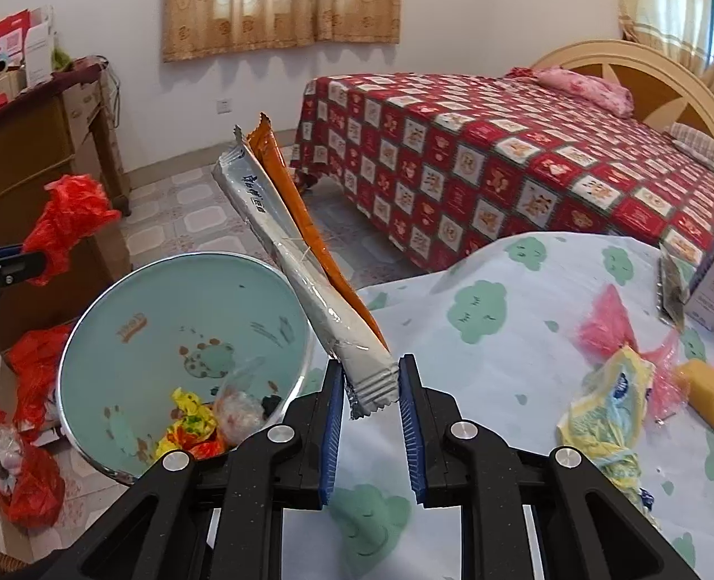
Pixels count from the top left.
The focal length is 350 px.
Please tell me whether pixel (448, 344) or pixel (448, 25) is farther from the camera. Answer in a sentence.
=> It would be pixel (448, 25).
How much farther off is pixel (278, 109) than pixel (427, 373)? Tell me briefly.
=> 174.1 cm farther.
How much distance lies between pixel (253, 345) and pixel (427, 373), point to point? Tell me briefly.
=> Just about 22.7 cm.
